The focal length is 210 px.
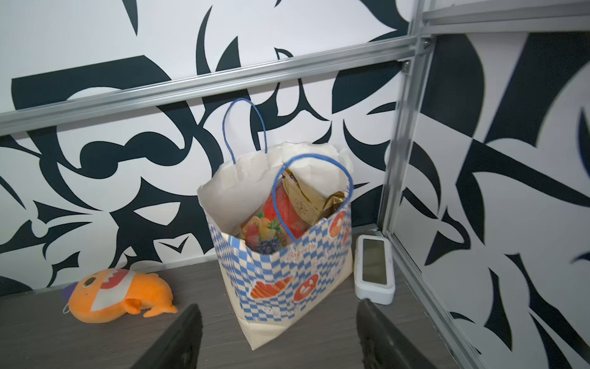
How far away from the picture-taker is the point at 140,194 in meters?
0.488

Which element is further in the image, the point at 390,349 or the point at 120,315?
the point at 120,315

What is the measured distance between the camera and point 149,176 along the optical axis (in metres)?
0.470

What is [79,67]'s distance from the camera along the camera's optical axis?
1.122 ft

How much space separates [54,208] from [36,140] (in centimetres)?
17.0

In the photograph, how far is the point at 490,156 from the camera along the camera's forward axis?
0.333m

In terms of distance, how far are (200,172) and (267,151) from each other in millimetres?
165

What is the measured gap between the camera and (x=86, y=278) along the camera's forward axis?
1.450 feet

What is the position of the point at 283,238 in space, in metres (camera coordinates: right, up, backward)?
(-0.023, -0.091, -0.380)

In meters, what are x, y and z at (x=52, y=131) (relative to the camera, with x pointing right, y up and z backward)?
(-0.480, 0.097, -0.391)

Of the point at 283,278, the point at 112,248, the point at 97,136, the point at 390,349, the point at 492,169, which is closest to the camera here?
the point at 390,349

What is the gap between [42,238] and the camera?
1.669 feet

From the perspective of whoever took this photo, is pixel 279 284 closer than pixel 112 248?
Yes

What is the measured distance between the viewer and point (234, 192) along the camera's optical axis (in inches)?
18.15

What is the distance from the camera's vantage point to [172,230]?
551mm

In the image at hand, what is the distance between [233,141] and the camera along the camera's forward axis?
0.461 meters

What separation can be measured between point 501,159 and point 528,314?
20.9cm

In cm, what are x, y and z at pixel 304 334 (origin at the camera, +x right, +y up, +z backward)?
(1.8, -27.0, -40.9)

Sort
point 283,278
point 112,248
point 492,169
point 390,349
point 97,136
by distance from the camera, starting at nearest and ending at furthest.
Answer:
point 390,349 < point 283,278 < point 492,169 < point 97,136 < point 112,248

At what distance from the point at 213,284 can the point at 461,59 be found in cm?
64.2

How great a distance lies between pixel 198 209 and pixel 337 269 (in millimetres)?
364

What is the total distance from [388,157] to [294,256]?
39.4 centimetres

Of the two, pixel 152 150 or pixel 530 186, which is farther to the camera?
pixel 152 150
